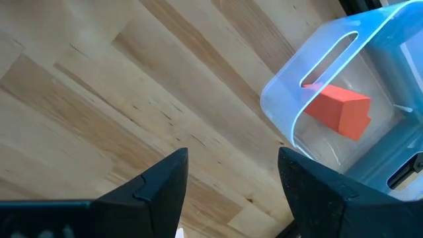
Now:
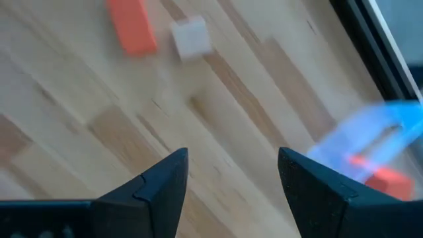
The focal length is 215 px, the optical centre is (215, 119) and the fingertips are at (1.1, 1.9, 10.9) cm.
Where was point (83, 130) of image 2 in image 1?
out of view
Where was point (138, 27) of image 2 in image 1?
out of view
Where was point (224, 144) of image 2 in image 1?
[168, 87]
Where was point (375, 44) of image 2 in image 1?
out of view
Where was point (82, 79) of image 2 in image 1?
out of view
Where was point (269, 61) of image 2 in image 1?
out of view
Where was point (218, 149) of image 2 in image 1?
[163, 93]
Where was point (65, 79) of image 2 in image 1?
out of view
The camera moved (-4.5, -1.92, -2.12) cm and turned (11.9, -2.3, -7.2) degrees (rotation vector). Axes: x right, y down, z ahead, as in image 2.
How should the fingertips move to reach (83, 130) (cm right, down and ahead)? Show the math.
In image 1: out of view, so can't triangulate
Depth by eye ≈ 21.0 cm
Right of the camera = (x - centre x) · depth / focal length = (83 - 215) · 21.0 / 215 = -12.9 cm
Down from the camera = (y - centre y) · depth / focal length = (130 - 119) · 21.0 / 215 = 1.1 cm
Offset = (right, down, depth) - fingertips = (-12.9, 1.1, 21.0) - (1.1, 1.9, 10.9) = (-14.0, -0.8, 10.1) cm
Between the fingers? no
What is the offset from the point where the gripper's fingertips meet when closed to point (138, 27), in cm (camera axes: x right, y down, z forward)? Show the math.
In image 1: out of view, so can't triangulate
Depth by eye ≈ 18.8 cm
Right of the camera = (x - centre x) · depth / focal length = (138 - 215) · 18.8 / 215 = -6.7 cm
Down from the camera = (y - centre y) · depth / focal length = (27 - 119) · 18.8 / 215 = -8.0 cm
Offset = (right, down, depth) - fingertips = (-6.7, -8.0, 18.8) - (1.1, 1.9, 10.9) = (-7.8, -9.9, 7.9) cm
Between the fingers? no
